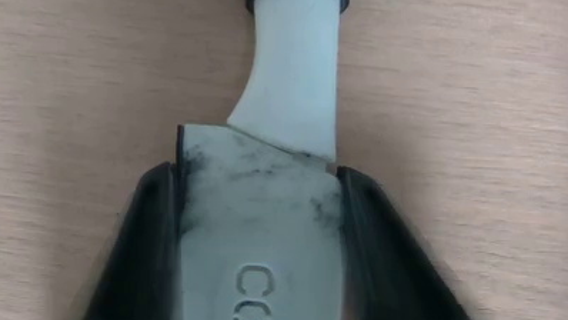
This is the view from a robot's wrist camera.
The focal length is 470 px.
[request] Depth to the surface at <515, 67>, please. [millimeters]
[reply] Around 168 millimeters.
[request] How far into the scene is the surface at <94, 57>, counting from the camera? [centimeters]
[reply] It's 14.6 centimeters away.
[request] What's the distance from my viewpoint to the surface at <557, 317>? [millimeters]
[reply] The camera is 153 millimeters from the surface at <557, 317>.
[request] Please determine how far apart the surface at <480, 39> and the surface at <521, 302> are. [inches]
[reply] Close to 3.4 inches.
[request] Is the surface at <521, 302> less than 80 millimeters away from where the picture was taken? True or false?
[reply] False.
